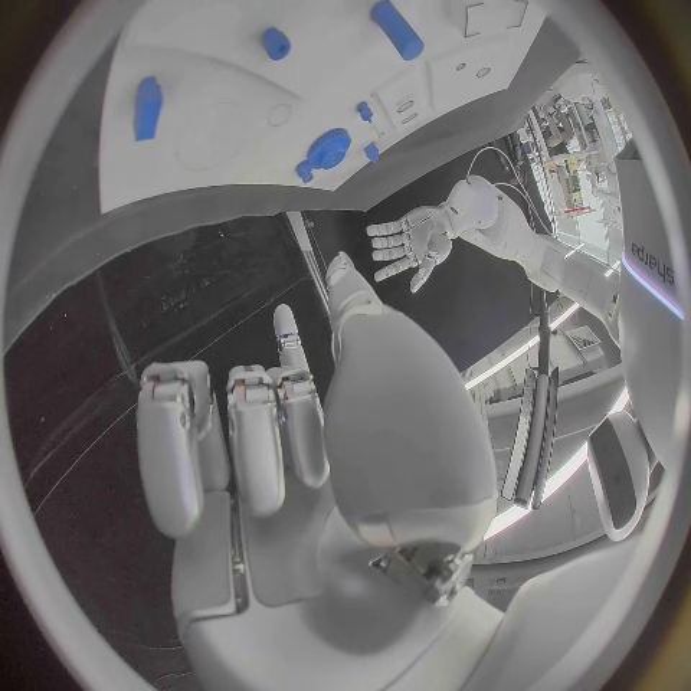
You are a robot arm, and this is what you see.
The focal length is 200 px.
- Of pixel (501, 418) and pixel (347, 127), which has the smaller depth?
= pixel (347, 127)
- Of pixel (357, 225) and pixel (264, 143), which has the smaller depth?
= pixel (264, 143)
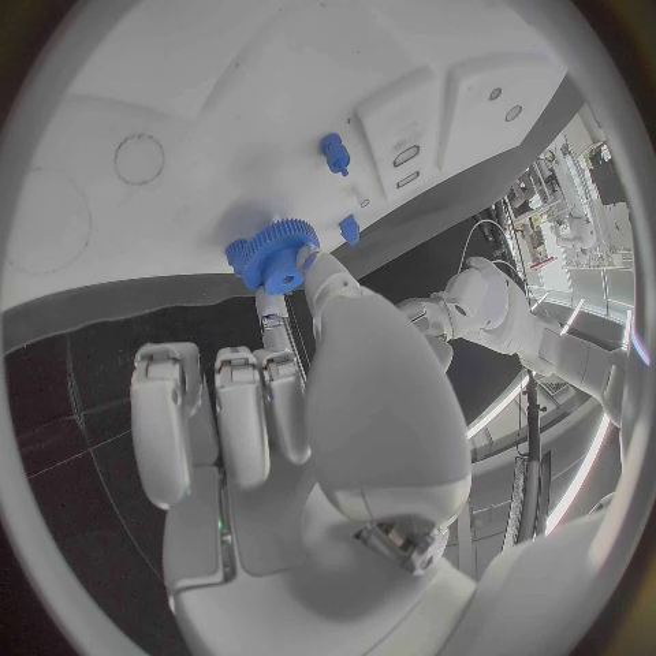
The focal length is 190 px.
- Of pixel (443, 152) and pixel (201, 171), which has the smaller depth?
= pixel (201, 171)
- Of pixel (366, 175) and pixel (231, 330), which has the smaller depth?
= pixel (366, 175)
